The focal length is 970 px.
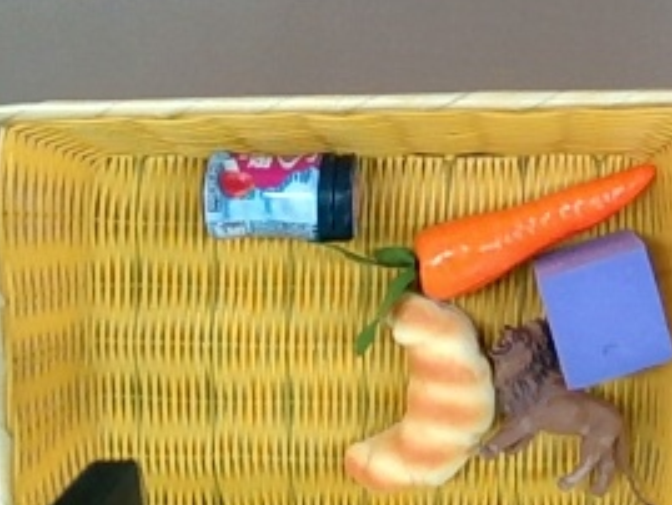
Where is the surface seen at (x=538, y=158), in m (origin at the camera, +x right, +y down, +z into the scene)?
(0.115, -0.053, 0.540)

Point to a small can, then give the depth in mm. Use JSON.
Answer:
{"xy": [276, 198], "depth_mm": 520}

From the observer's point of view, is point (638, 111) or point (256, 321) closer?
point (638, 111)

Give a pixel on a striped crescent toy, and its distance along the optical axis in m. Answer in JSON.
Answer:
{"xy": [425, 403], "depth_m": 0.550}

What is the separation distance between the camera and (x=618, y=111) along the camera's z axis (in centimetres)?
47.4

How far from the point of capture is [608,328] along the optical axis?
495 mm

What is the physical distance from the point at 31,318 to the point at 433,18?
0.275m

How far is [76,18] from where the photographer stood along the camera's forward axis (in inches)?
22.37

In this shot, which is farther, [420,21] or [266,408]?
[266,408]

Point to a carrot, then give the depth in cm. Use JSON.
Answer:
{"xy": [533, 233], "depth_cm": 52.0}

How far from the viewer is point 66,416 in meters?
0.599

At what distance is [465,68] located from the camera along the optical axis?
1.763 feet

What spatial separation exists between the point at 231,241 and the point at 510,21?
0.671ft

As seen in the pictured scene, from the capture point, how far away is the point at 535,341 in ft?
1.770

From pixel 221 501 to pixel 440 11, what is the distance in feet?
1.044

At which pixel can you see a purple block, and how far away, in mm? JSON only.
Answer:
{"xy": [603, 313], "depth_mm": 495}

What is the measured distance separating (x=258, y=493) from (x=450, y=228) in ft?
0.670

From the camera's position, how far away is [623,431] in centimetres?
54.8

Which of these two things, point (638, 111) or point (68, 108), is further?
point (68, 108)

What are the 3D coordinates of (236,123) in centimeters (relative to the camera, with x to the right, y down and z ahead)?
(-5.0, -6.7, 51.1)

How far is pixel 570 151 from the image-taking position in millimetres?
532
